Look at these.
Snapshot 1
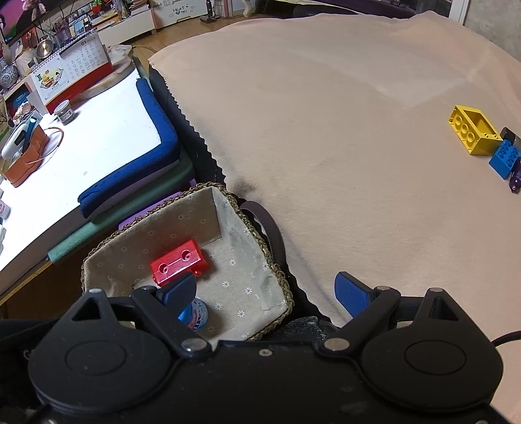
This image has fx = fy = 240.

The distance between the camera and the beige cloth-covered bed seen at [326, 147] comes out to 244 mm.
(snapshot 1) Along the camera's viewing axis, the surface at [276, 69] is 339 mm out.
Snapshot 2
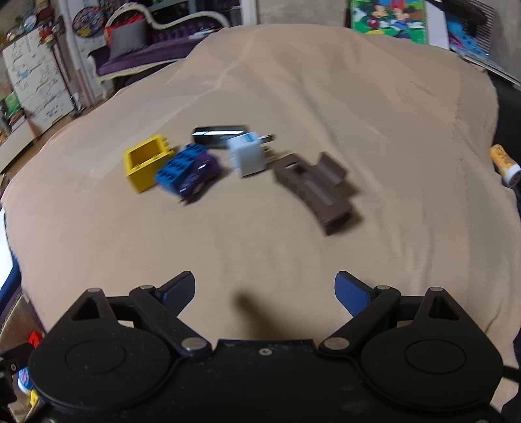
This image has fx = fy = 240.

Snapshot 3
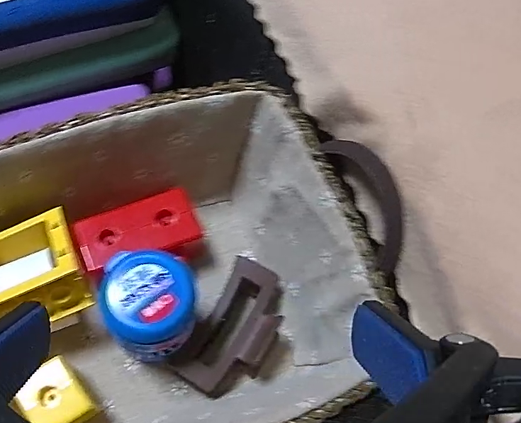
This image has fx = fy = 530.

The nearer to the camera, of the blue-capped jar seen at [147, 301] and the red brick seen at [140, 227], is the blue-capped jar.
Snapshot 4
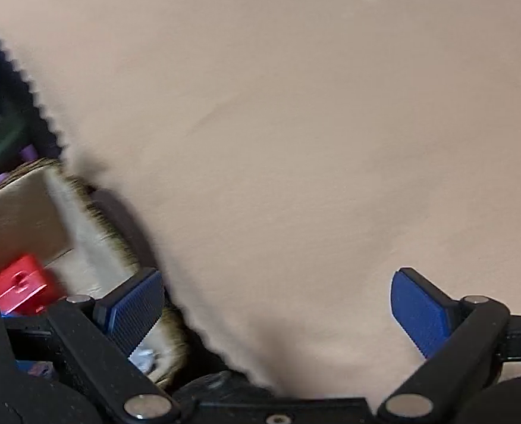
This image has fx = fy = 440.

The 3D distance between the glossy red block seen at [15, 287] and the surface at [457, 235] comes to 313 mm.
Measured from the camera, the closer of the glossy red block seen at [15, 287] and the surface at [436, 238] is the surface at [436, 238].
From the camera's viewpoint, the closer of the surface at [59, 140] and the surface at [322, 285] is the surface at [322, 285].
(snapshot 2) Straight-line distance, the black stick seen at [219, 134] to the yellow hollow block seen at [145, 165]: 96 mm.
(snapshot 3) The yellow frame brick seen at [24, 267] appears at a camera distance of 281 mm.
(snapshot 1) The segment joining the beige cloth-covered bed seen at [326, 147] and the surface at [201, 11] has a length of 2711 mm.
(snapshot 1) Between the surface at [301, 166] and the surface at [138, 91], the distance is 528 mm.
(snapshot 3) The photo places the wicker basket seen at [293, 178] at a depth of 305 mm.
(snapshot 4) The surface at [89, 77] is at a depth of 284 mm.
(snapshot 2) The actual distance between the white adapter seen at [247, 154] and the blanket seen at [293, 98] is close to 188 mm.
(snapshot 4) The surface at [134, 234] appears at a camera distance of 258 mm.
